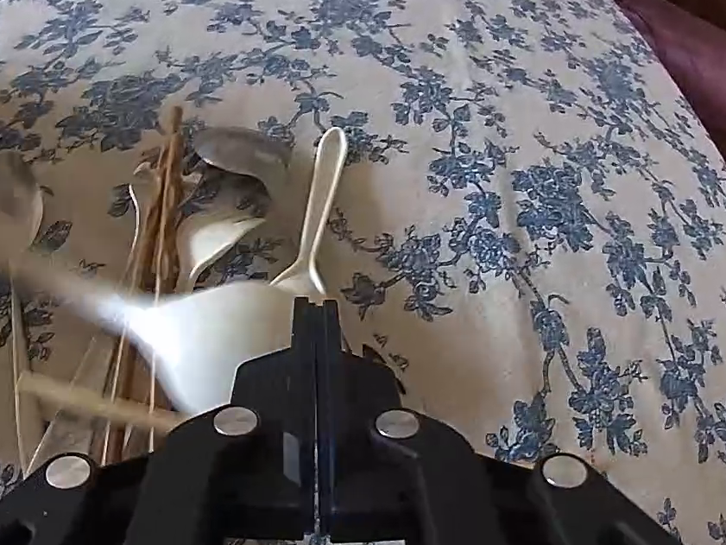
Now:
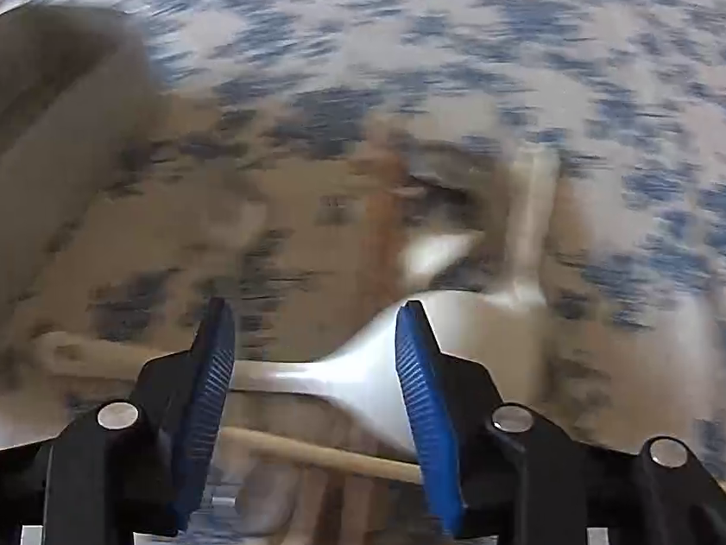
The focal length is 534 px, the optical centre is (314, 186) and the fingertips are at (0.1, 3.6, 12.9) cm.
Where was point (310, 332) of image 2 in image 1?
[90, 326]
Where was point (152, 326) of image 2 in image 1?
out of view
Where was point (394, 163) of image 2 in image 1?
[181, 150]
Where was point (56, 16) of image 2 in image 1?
out of view
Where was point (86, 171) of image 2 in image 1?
out of view
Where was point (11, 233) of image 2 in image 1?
out of view
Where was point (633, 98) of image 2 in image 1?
[445, 83]
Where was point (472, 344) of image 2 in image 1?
[255, 334]
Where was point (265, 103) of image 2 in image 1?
[64, 93]
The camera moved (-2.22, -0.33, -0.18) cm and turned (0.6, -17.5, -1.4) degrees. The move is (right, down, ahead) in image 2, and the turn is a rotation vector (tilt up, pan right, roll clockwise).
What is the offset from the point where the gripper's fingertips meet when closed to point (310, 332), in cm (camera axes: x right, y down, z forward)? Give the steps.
In image 1: (90, 326)
Lens distortion: too large to triangulate
Depth by eye ≈ 18.8 cm
Right of the camera ≈ -0.1 cm
Down from the camera ≈ 5.3 cm
Offset = (right, down, depth) - fingertips = (-0.1, 5.3, 18.8) - (0.1, 3.6, 12.9) = (-0.2, 1.7, 5.9) cm
Between the fingers? no
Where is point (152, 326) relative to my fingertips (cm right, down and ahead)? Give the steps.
In image 1: out of view, so can't triangulate
Depth by eye ≈ 19.1 cm
Right of the camera ≈ -6.2 cm
Down from the camera ≈ 5.3 cm
Offset = (right, down, depth) - fingertips = (-6.2, 5.3, 19.1) - (0.1, 3.6, 12.9) = (-6.3, 1.7, 6.2) cm
Between the fingers? no
